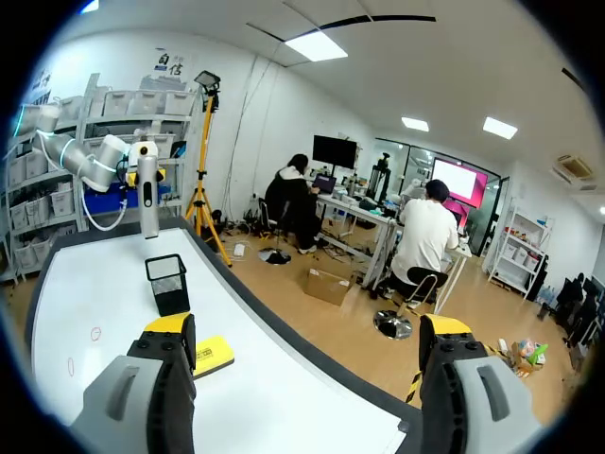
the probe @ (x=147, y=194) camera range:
32 cm
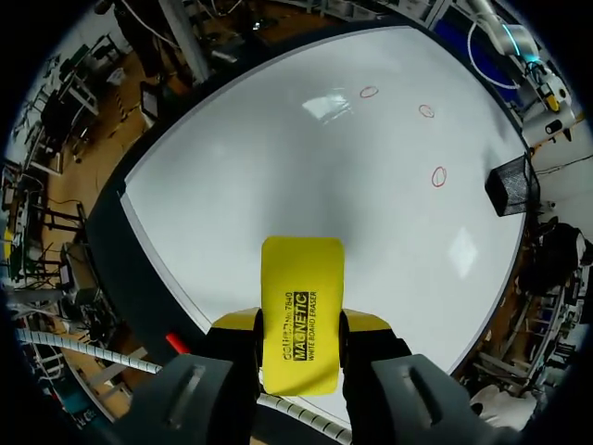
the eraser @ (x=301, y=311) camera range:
9 cm
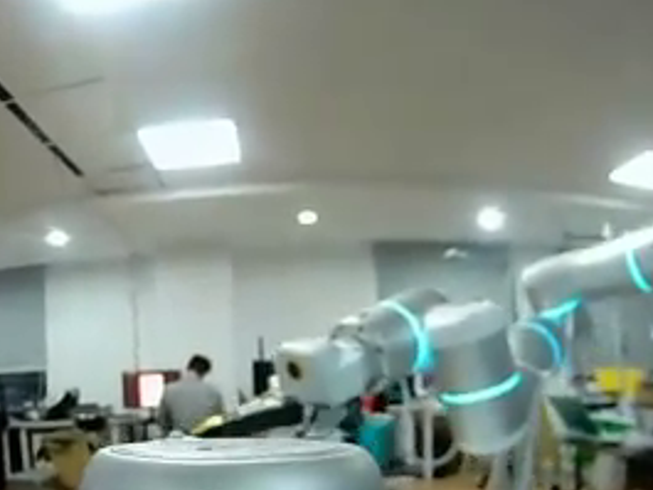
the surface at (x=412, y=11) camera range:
224 cm
